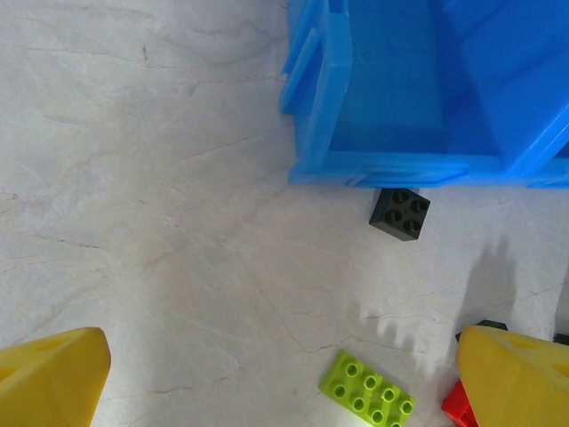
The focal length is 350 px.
Input: Which way does the black cube @ (400, 213) travel if it's shoved inward, toward the photo's middle, left or right?
Output: left
Input: Which direction, left or right, do you sweep the black cube @ (400, 213) to get it farther from the gripper, as the camera sees it?
Output: right
